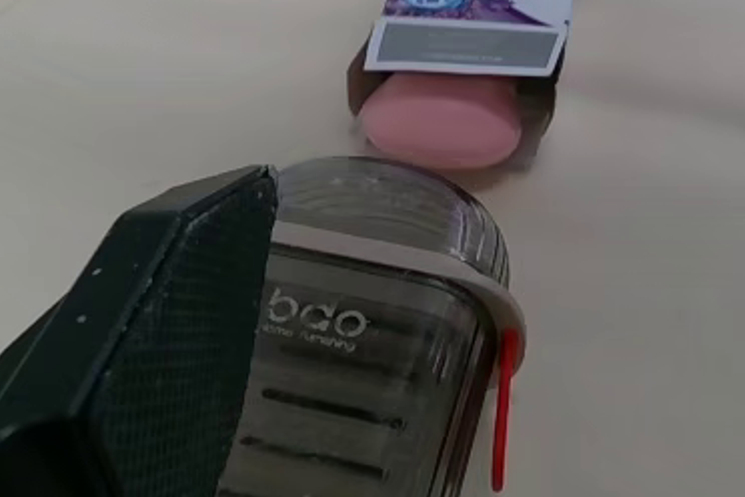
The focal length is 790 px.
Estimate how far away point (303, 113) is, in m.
0.278
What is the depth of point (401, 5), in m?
0.264
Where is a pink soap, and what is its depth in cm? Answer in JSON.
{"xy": [451, 123], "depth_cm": 24.3}
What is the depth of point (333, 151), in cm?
26.4
